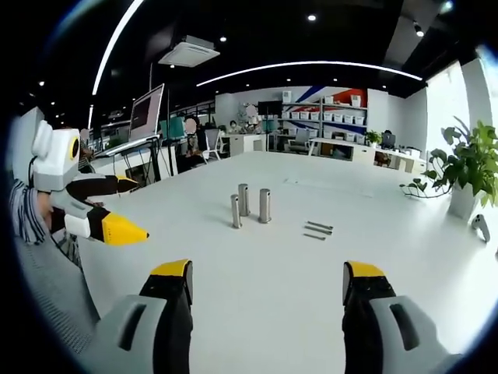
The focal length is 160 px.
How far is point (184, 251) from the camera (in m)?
0.23
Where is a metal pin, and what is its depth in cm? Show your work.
Pixel: (265, 218)
Edge pixels: (264, 188), (264, 223)
Size in the image = 223 − 188 = 35 px
Actual size ≈ 6.8 cm
Distance from the camera = focal length × actual size ÷ size in the image = 160 × 6.8 ÷ 35 = 31.1 cm
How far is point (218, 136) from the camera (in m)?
2.57
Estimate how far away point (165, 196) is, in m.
0.43
